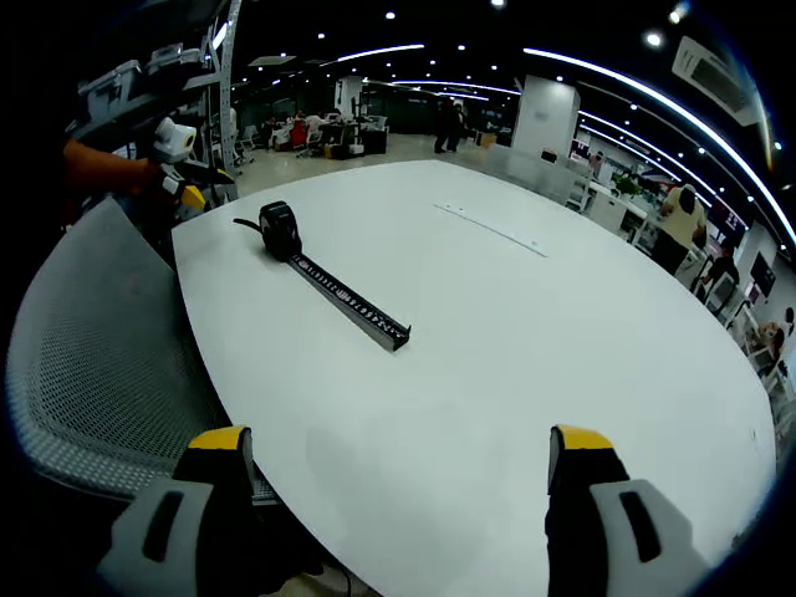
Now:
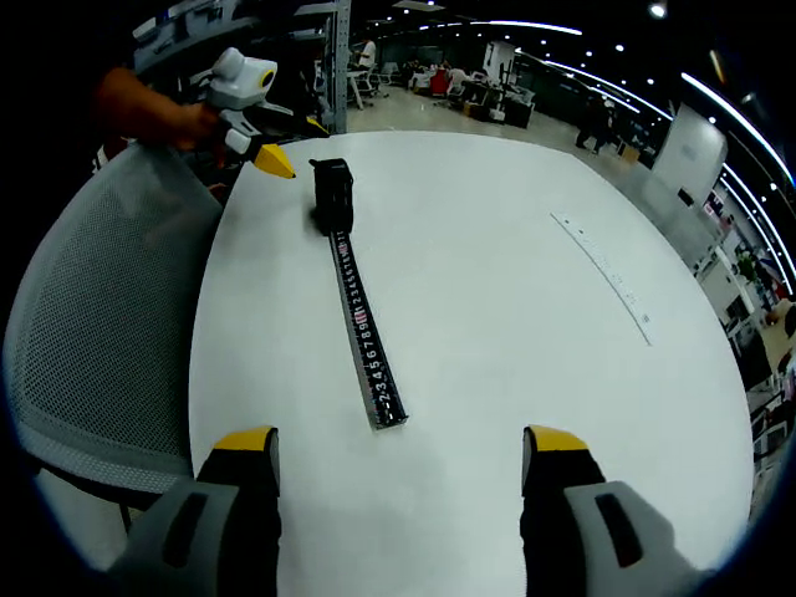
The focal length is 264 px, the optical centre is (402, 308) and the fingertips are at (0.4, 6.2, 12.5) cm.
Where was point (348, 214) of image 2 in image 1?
[297, 242]
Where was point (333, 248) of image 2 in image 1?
[296, 267]
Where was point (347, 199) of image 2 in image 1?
[294, 231]
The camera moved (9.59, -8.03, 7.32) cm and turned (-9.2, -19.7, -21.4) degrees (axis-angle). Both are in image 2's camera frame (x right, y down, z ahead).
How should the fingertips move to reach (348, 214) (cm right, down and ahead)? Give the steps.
Same point in image 1: (297, 242)
Lens distortion: small
Without the rotation = (297, 242) rotated by (9.2, 19.7, 21.4) degrees = (426, 183)
Parallax in x = 426 - 348 = 78 px
Pixels from centre = 426 - 402 = 24 px
Depth = (focal length * move right - pixels from centre * move ahead) / parallax = (264 * 9.59 - 24 * 7.32) / 78 = (2531.76 - 175.68) / 78 = 2356.08 / 78 = 30.2 cm
Right of the camera ≈ -6.5 cm
Down from the camera ≈ -11.4 cm
Offset = (right, down, depth) - fingertips = (-6.5, -11.4, 30.2) - (0.4, 6.2, 12.5) = (-6.9, -17.6, 17.7) cm
Between the fingers? no
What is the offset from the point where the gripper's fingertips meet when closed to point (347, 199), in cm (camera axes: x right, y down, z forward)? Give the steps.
Same point in image 1: (294, 231)
Lens distortion: small
Without the rotation = (294, 231) rotated by (9.2, 19.7, 21.4) degrees = (427, 170)
Parallax in x = 427 - 347 = 80 px
Pixels from centre = 427 - 402 = 25 px
Depth = (focal length * move right - pixels from centre * move ahead) / parallax = (264 * 9.59 - 25 * 7.32) / 80 = (2531.76 - 183) / 80 = 2348.76 / 80 = 29.4 cm
Right of the camera ≈ -6.6 cm
Down from the camera ≈ -13.2 cm
Offset = (right, down, depth) - fingertips = (-6.6, -13.2, 29.4) - (0.4, 6.2, 12.5) = (-7.0, -19.4, 16.9) cm
Between the fingers? no
